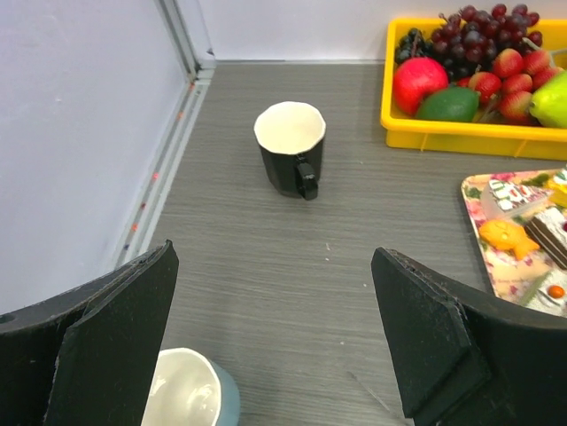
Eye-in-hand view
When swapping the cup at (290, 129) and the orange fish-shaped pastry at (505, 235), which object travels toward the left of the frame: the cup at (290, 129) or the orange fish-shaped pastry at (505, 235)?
the orange fish-shaped pastry
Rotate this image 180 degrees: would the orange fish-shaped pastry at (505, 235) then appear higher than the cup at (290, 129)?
yes
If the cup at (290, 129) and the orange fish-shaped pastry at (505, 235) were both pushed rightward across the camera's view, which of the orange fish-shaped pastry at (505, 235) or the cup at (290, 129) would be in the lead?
the orange fish-shaped pastry
